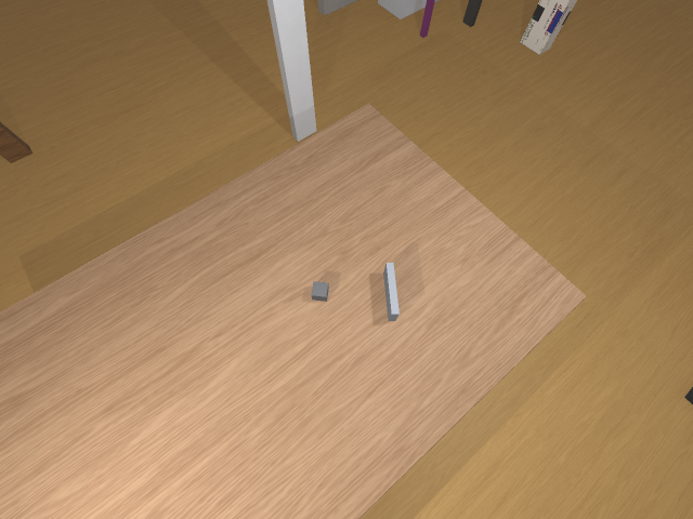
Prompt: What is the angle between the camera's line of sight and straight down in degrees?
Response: 24

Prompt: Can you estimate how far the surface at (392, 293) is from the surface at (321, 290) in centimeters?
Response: 20.7

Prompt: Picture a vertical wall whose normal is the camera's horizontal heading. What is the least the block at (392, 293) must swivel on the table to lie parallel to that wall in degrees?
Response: 87

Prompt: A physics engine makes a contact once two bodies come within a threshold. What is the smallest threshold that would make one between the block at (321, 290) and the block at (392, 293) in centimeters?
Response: 17.1

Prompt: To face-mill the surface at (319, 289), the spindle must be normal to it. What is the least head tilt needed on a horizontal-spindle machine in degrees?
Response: 90

